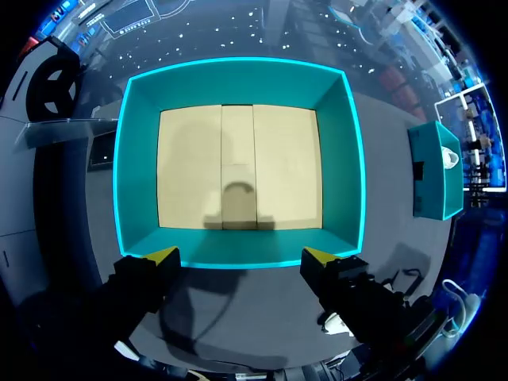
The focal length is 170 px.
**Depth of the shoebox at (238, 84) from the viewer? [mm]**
The camera is 255 millimeters from the shoebox at (238, 84).

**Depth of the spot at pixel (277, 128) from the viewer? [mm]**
The camera is 332 millimeters from the spot at pixel (277, 128).

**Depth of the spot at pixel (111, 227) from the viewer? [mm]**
The camera is 326 millimeters from the spot at pixel (111, 227).

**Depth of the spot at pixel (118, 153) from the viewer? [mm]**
The camera is 195 millimeters from the spot at pixel (118, 153).

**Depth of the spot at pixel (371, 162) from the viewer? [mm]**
The camera is 346 millimeters from the spot at pixel (371, 162).

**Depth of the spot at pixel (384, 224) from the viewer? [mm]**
The camera is 351 millimeters from the spot at pixel (384, 224).

